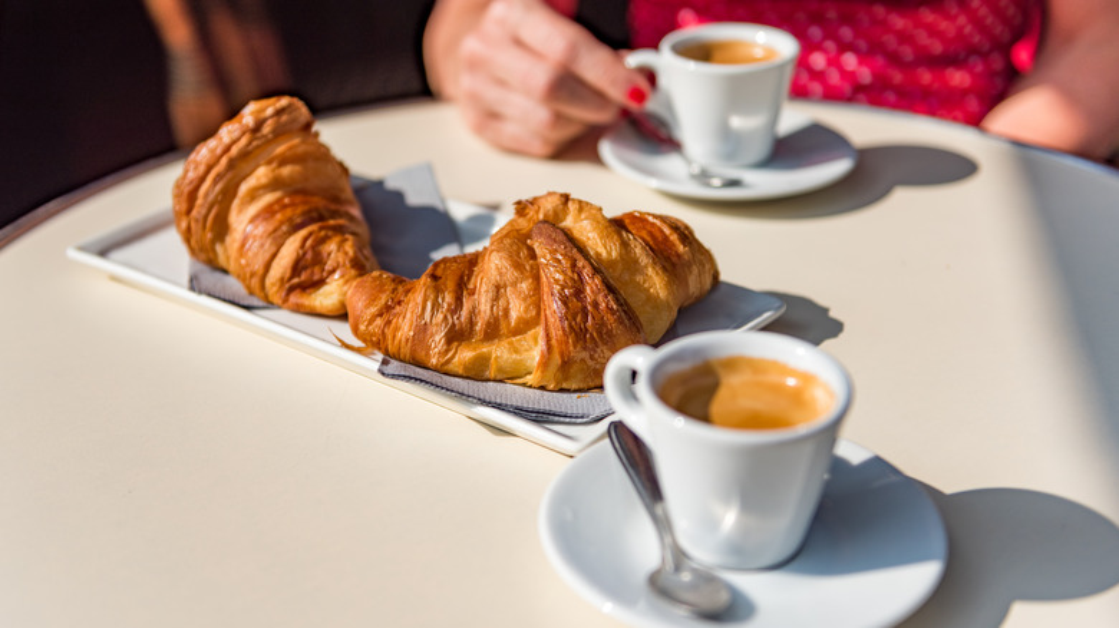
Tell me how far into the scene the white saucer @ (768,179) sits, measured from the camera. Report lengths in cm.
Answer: 75.4 cm
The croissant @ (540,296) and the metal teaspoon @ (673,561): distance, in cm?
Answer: 14.0 cm
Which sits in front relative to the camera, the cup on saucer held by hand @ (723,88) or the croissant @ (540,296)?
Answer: the croissant
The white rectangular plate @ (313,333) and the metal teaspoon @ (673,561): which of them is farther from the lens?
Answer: the white rectangular plate
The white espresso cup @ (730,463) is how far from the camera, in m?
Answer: 0.473 m
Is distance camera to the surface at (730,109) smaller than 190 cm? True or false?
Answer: true
